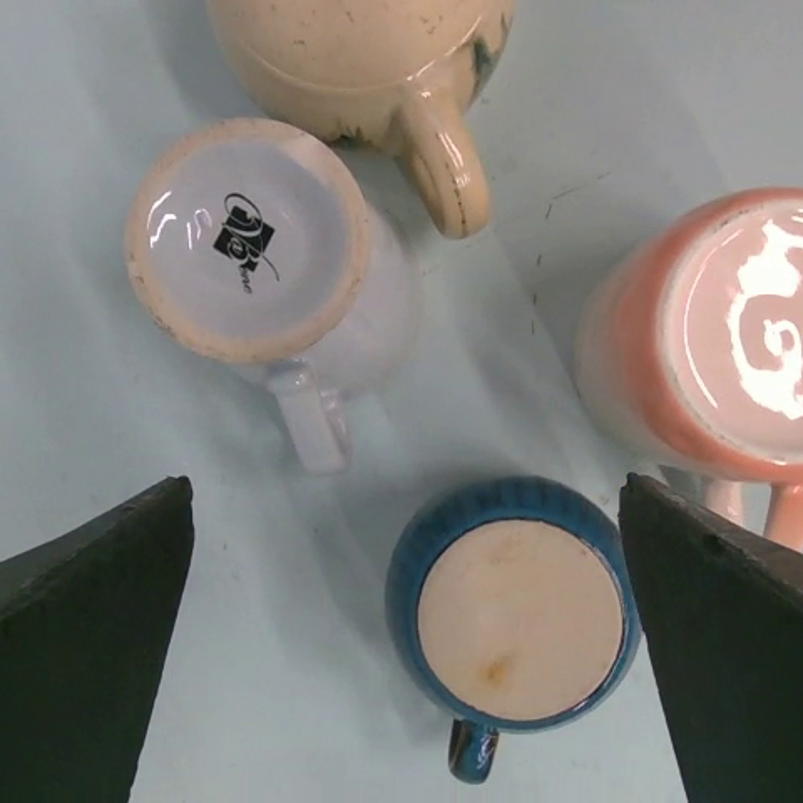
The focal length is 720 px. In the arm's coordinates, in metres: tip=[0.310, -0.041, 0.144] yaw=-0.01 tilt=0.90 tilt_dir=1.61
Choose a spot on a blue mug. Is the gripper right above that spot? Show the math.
Blue mug: pixel (511, 609)
Where the gripper would land: (432, 460)
Error right in the image ≈ 0.026 m
Error up in the image ≈ -0.042 m
Image right, in the arm's axes = (cos(yaw), sin(yaw)) = (cos(-0.01), sin(-0.01)) = (1.000, -0.010)
Image up, in the arm's axes = (-sin(yaw), cos(yaw)) = (0.010, 1.000)
Move = error right × image right + error up × image up = 0.026 × (1.000, -0.010) + (-0.042) × (0.010, 1.000) = (0.026, -0.042) m
Target = tip + move = (0.310, -0.041) + (0.026, -0.042) = (0.336, -0.083) m
Distance to move = √(0.026² + (-0.042)²) = 0.049 m
Lined up (within 0.02 m)? 0.049 ≥ 0.02, so no
